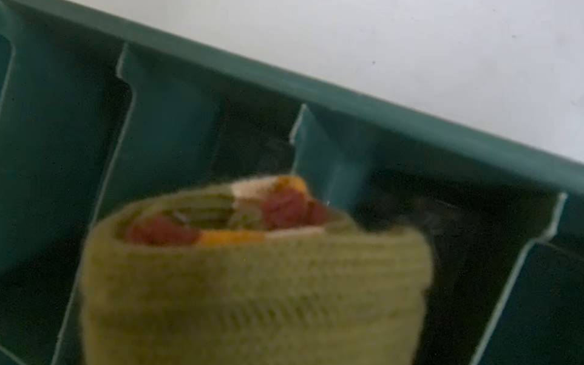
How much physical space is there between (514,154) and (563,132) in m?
0.093

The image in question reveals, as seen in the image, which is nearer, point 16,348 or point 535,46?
point 16,348

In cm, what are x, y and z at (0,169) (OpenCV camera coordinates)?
(-11.4, -0.5, 15.0)

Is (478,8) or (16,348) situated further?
(478,8)

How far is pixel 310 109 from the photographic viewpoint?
10.3 cm

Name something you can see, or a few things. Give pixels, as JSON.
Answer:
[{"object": "rolled olive sock", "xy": [254, 334]}]

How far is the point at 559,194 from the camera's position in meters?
0.087

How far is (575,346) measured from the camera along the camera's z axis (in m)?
0.152

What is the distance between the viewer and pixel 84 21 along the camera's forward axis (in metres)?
0.113

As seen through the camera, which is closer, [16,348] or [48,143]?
[16,348]

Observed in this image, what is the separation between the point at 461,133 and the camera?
0.089m

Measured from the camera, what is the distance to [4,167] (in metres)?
0.151

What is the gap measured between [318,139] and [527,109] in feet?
0.313

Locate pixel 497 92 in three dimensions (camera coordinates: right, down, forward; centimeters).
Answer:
(7.9, -3.3, 16.7)

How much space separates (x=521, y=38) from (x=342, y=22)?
70mm

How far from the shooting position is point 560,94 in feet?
0.528

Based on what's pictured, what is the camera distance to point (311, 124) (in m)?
0.107
